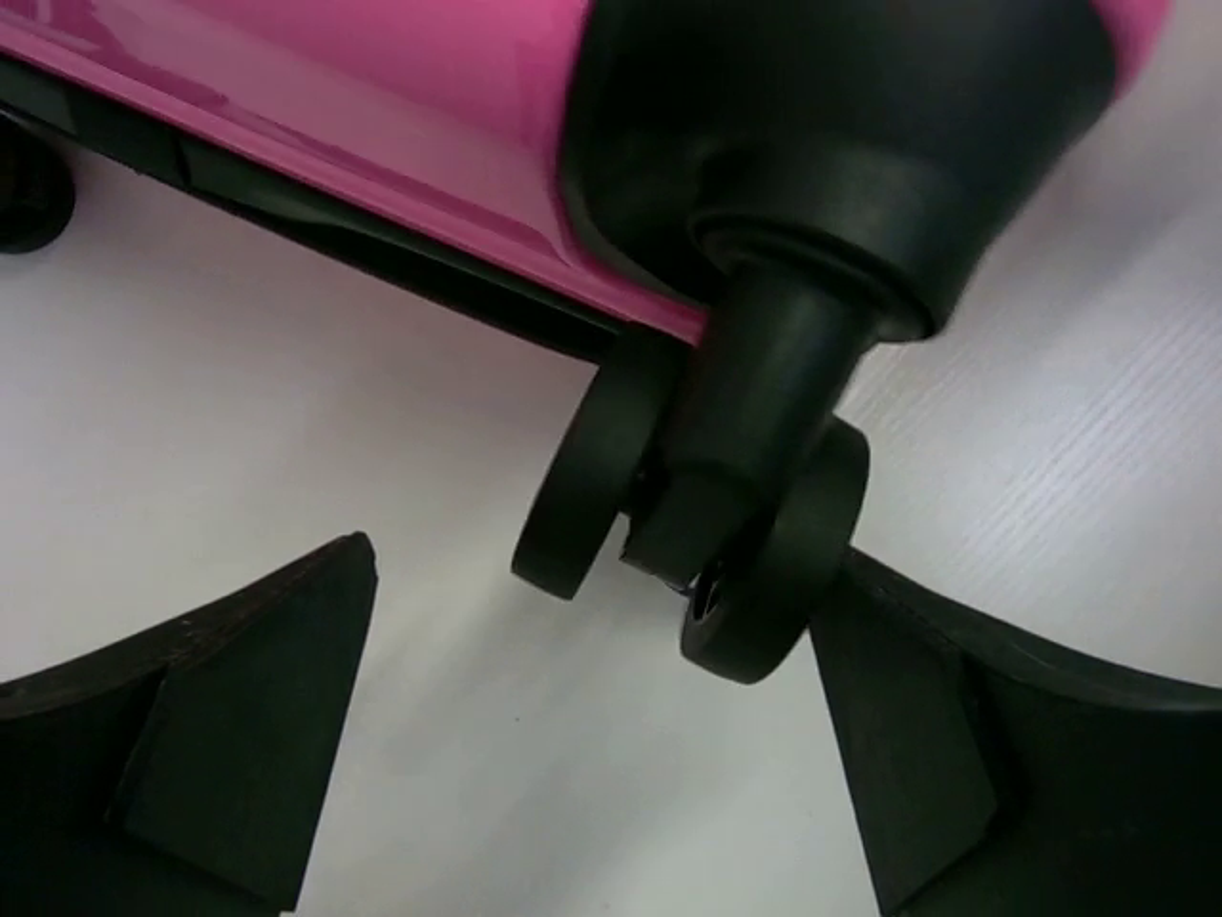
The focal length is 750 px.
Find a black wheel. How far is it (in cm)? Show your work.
Pixel: (753, 600)
Opposite edges: (713, 671), (851, 429)
Apparent span = √((851 − 713)² + (671 − 429)²) = 279 px
Physical span ≈ 5.1 cm
Depth = focal length × physical span ÷ apparent span = 750 × 5.1 ÷ 279 = 13.7 cm
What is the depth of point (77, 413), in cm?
32.2
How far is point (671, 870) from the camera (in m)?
0.312
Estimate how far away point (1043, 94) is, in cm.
9.8
